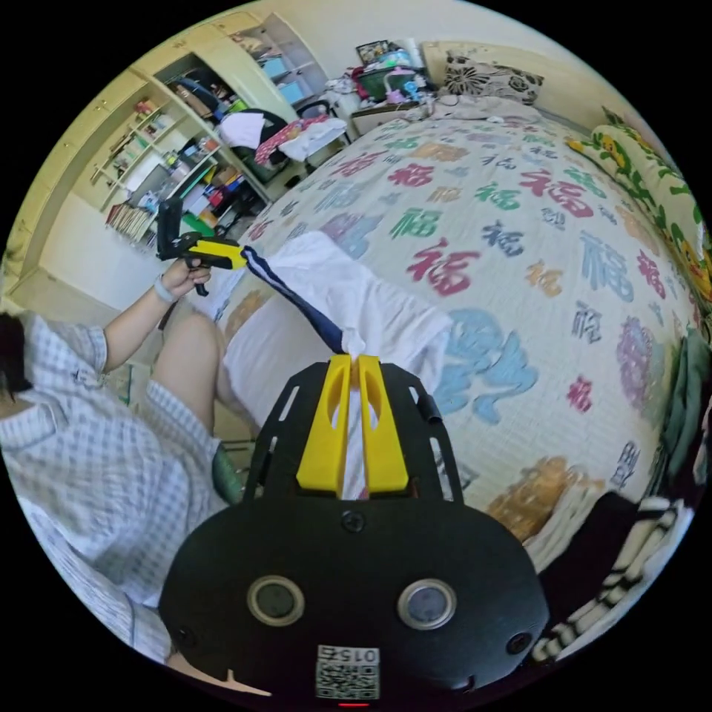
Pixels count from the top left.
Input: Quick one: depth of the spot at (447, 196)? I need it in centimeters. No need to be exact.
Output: About 29 cm.
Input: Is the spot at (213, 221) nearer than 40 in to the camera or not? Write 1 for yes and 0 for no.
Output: 0
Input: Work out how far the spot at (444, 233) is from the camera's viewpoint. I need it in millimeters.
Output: About 268 mm.
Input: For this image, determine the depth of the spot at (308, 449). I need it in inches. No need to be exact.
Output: About 3 in.
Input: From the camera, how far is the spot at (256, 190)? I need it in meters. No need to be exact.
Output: About 1.25 m.
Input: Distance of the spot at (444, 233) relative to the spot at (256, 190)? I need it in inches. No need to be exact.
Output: About 72 in.
